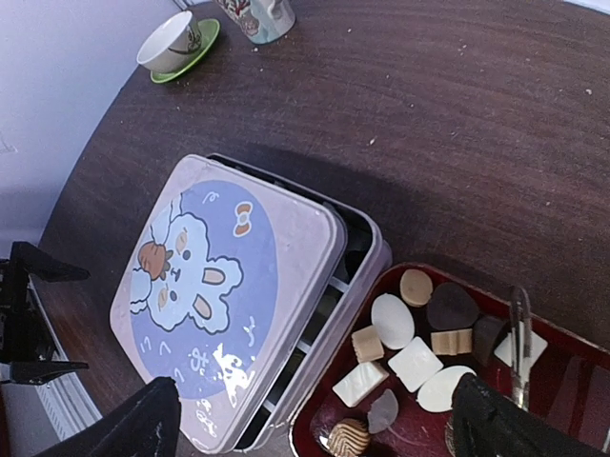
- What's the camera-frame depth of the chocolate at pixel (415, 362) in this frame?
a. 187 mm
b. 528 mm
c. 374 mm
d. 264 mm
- a.
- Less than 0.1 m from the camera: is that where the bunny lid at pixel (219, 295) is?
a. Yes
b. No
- b.
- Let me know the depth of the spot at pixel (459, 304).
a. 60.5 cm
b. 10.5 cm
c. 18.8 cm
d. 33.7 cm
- c.
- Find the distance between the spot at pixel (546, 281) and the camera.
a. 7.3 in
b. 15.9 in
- a.
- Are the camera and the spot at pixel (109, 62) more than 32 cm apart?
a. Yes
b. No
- a.
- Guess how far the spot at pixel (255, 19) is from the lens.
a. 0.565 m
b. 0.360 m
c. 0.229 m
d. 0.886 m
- b.
